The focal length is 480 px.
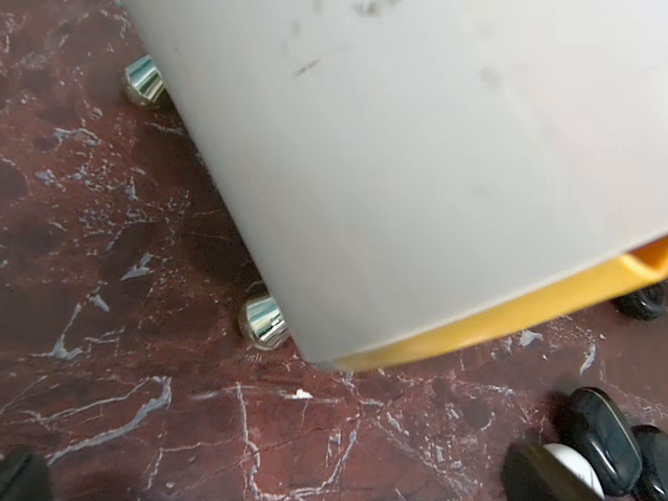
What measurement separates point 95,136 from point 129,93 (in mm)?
26

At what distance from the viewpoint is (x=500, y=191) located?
0.081m

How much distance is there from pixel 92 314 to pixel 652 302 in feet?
1.369

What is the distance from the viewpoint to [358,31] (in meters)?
0.087

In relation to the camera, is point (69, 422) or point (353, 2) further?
point (69, 422)

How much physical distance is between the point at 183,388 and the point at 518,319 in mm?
154

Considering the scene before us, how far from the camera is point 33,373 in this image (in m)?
0.174

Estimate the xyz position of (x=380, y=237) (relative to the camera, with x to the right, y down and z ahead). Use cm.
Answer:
(0.9, -0.3, 10.0)

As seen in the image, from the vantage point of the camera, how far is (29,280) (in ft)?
0.593

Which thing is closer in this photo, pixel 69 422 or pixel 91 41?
pixel 69 422

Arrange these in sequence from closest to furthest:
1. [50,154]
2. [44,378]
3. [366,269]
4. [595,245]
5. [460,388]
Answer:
[595,245] < [366,269] < [44,378] < [50,154] < [460,388]

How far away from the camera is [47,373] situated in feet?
0.580

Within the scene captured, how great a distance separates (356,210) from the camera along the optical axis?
10.2cm

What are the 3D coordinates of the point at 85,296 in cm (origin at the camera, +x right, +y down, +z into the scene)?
(-10.4, 1.8, 19.2)

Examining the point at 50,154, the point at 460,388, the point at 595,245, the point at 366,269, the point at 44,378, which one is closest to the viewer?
the point at 595,245

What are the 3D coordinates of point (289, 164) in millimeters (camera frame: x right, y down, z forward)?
(-11, -19, 112)

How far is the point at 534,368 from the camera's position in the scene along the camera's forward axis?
0.338 m

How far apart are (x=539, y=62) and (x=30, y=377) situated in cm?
19.0

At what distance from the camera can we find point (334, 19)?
8.9cm

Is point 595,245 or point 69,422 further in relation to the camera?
point 69,422

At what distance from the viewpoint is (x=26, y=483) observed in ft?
0.282

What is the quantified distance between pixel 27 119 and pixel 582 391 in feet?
1.143

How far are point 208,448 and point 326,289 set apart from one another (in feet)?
0.390
